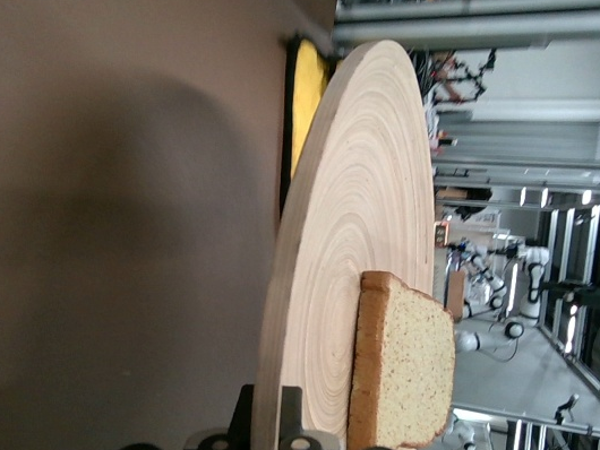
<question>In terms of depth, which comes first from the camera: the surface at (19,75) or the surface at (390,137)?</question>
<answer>the surface at (19,75)</answer>
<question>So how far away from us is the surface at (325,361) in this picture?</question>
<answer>~22.9 centimetres</answer>
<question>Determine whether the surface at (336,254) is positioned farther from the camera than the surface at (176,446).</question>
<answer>no</answer>
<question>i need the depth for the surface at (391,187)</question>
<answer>~29.3 centimetres</answer>
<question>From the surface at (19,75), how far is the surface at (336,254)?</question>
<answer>~16.2 centimetres</answer>
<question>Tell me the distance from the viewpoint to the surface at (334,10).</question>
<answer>~57.5 centimetres</answer>
